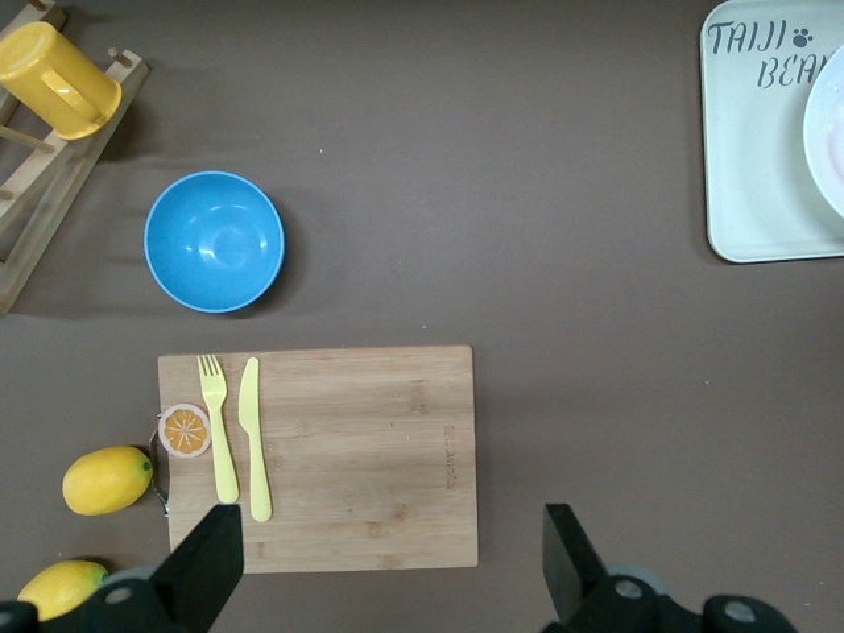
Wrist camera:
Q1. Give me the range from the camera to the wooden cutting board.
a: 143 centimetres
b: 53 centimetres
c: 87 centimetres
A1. b

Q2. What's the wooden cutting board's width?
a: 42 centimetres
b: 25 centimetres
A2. b

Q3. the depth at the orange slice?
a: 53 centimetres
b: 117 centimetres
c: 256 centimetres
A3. a

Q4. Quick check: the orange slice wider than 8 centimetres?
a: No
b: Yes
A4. a

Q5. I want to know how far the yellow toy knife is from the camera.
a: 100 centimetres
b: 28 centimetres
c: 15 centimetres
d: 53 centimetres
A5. d

